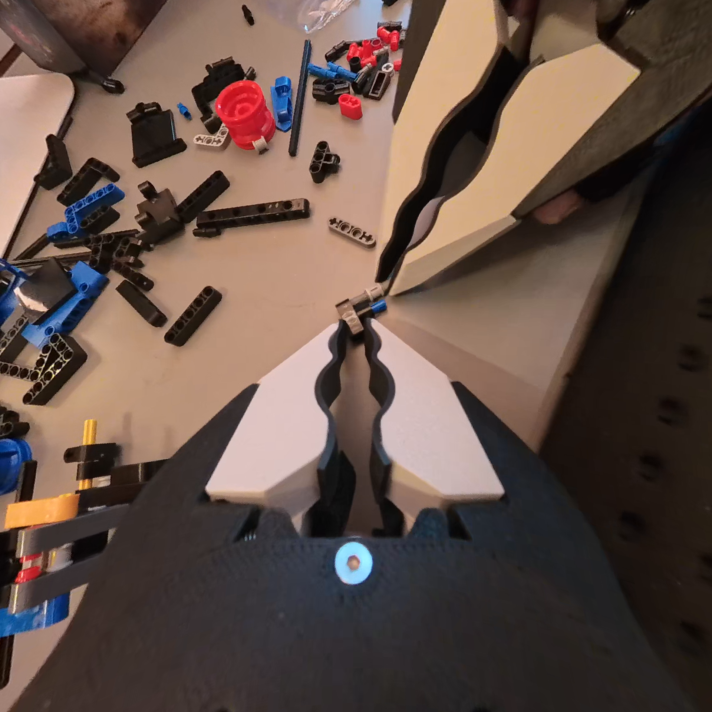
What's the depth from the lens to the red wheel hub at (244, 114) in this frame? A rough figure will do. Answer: ~19 centimetres.
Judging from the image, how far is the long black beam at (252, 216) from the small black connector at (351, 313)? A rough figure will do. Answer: ~9 centimetres.
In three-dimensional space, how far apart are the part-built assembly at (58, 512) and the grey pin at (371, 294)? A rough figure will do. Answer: ~15 centimetres.
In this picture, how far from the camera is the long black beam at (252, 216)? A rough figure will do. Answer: ~18 centimetres.
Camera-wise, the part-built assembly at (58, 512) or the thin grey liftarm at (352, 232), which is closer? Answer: The part-built assembly.
